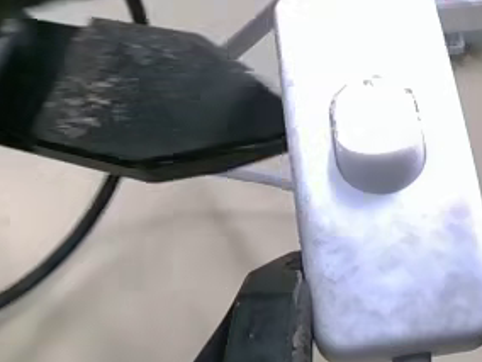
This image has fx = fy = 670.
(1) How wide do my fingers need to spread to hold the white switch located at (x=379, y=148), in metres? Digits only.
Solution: 0.012
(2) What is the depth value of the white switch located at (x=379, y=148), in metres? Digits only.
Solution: 0.087
